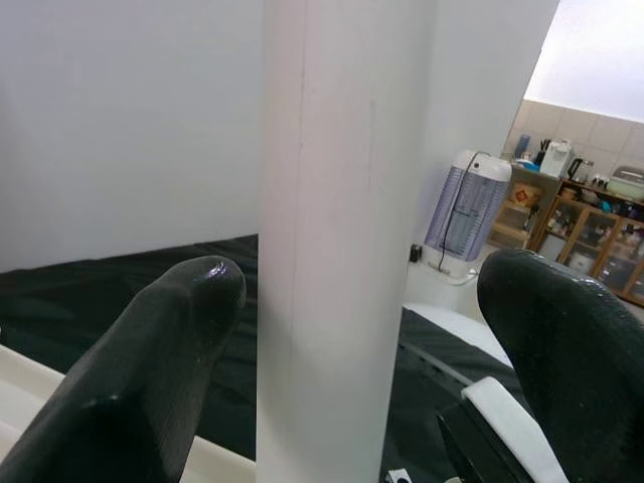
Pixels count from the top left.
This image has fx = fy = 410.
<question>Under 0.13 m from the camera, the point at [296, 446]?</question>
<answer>Yep</answer>
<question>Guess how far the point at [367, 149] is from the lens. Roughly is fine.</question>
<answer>0.08 m</answer>
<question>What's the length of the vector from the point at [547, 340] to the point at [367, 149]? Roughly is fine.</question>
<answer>0.05 m</answer>
